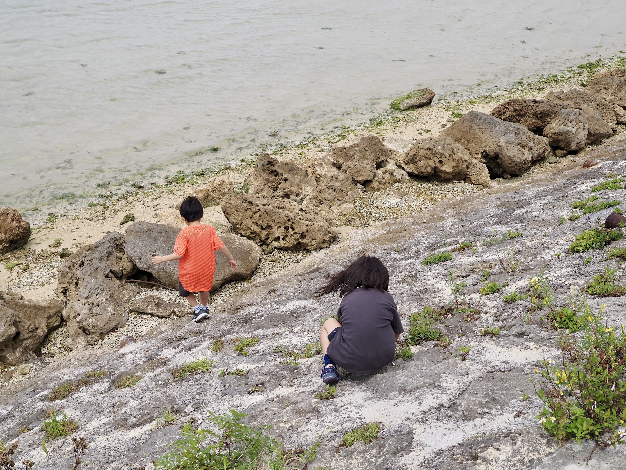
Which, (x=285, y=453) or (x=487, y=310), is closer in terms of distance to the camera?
(x=285, y=453)

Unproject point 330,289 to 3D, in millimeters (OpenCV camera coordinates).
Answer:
(154, 494, 4654)

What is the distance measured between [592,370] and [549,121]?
34.0ft

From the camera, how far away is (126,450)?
153 inches

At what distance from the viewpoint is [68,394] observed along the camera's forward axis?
205 inches

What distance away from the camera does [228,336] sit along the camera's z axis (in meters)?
5.95

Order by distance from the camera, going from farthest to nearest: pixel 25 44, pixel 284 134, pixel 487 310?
pixel 25 44, pixel 284 134, pixel 487 310

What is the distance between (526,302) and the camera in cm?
488

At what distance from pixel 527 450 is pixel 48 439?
3808 millimetres

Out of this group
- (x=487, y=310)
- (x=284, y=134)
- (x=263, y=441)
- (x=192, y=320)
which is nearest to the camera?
(x=263, y=441)

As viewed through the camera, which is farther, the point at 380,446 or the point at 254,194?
the point at 254,194

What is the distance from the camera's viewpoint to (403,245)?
313 inches

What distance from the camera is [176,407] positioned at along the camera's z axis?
446 cm

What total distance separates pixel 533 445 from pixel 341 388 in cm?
162

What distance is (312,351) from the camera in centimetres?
508

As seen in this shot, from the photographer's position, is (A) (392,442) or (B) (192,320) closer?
(A) (392,442)

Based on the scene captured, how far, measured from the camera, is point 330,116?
16686mm

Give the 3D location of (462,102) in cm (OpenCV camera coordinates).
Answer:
(475, -418, 1660)

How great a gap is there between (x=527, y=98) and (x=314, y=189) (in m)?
7.41

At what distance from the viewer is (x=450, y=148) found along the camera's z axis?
1083 cm

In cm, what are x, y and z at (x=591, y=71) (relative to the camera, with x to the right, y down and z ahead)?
(996, -584, 1875)

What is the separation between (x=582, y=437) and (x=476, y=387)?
34.3 inches

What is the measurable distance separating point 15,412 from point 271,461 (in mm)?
3428
